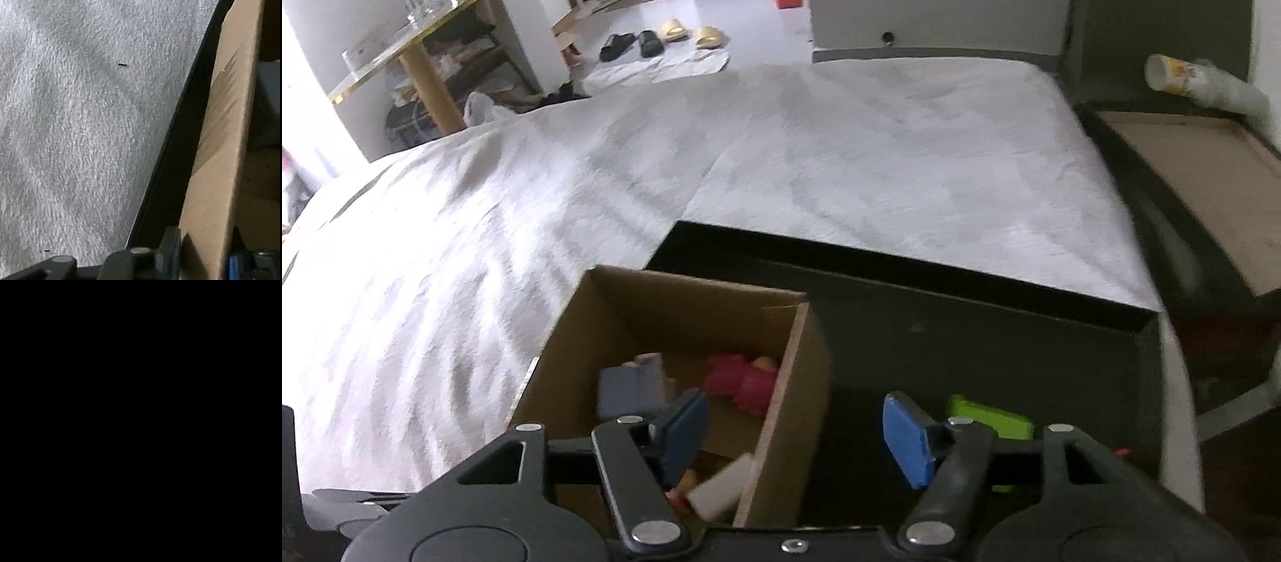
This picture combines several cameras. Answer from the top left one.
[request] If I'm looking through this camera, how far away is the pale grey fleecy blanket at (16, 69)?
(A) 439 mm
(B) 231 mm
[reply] B
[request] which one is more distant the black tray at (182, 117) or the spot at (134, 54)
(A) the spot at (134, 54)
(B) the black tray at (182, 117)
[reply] A
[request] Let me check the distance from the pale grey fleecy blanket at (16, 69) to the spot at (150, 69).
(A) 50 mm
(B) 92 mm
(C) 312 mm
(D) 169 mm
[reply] B
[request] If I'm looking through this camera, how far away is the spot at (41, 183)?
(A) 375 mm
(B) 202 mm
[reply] B
